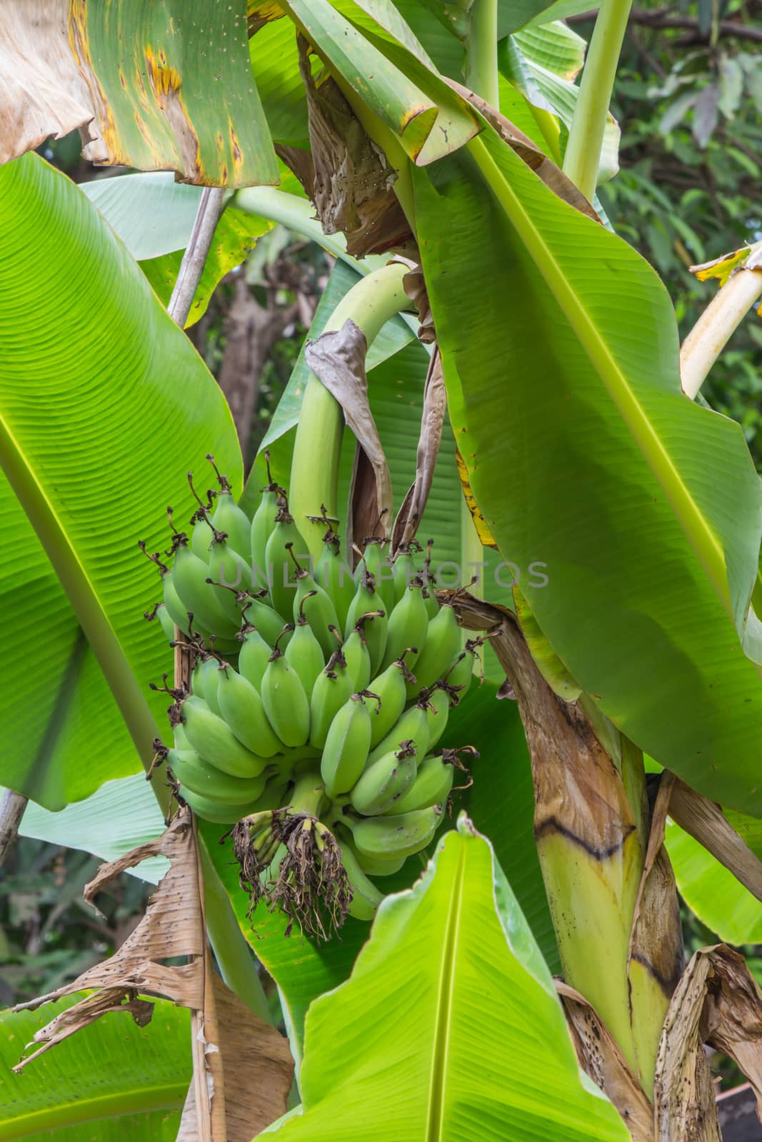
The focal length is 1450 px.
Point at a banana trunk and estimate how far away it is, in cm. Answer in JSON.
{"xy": [595, 854], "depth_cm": 144.4}
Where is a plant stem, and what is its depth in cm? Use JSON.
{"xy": [329, 411], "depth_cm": 146.0}
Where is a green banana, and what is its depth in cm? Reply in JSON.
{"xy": [282, 557], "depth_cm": 140.2}
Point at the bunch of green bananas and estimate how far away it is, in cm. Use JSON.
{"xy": [310, 701], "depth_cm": 136.8}
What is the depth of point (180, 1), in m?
1.418
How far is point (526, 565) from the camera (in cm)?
152.2
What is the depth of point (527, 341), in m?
1.489
